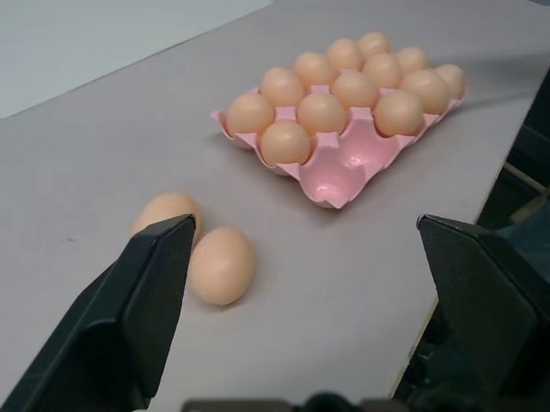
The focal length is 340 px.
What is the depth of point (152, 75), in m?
0.35
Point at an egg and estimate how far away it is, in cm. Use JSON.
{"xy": [222, 262], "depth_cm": 18.6}
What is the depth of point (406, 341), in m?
0.19
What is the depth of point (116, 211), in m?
0.24
